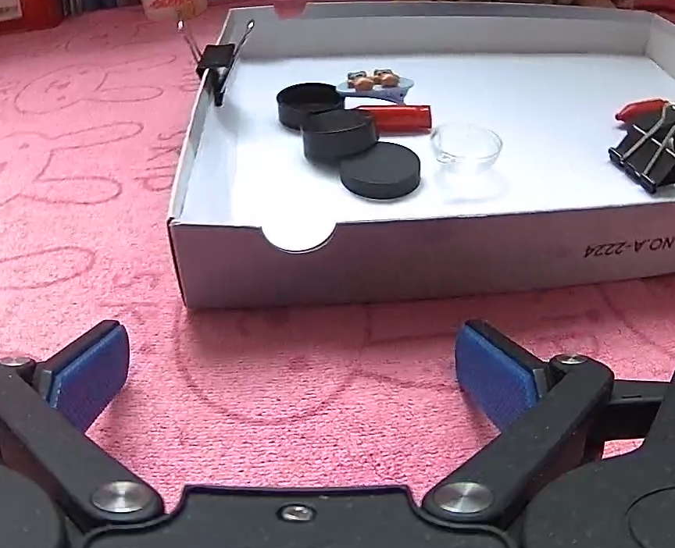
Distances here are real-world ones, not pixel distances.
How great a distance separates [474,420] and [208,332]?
84mm

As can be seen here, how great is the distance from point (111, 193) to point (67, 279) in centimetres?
5.6

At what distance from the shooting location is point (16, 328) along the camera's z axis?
0.18m

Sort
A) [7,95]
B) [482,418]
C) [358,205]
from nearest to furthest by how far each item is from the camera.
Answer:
[482,418] < [358,205] < [7,95]

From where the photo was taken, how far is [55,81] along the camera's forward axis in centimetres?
33.8

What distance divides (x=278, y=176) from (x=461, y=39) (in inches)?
7.36

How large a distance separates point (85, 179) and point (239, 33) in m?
0.15

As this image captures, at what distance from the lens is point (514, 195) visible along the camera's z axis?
232 millimetres

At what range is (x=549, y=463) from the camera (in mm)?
73

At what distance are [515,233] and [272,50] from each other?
23.7 centimetres

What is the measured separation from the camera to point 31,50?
1.306 feet

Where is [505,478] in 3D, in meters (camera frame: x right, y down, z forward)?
(0.021, 0.026, 0.069)

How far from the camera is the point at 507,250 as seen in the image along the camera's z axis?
6.89 inches

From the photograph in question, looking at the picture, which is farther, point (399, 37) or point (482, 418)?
point (399, 37)

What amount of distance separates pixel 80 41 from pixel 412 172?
1.084ft

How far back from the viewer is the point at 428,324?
180 millimetres

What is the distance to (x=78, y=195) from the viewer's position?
0.773 ft

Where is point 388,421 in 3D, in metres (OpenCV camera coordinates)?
(0.014, 0.040, 0.155)

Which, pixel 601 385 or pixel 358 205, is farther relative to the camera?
pixel 358 205

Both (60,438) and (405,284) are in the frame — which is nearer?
(60,438)

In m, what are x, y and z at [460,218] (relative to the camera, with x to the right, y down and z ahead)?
(0.036, -0.015, 0.165)

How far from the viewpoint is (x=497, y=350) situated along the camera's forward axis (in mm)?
127

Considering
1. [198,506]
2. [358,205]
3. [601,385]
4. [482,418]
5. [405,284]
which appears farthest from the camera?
[358,205]
